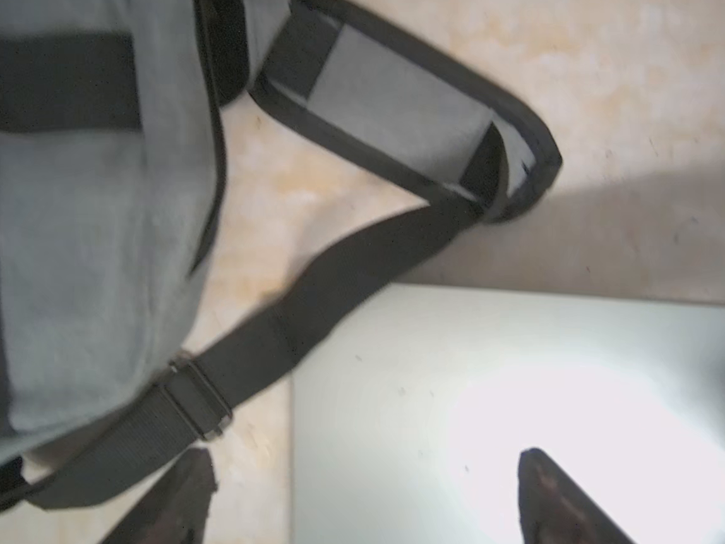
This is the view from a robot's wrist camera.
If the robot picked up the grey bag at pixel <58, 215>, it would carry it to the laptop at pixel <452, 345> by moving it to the right in the frame.
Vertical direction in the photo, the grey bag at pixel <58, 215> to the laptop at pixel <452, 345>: down.
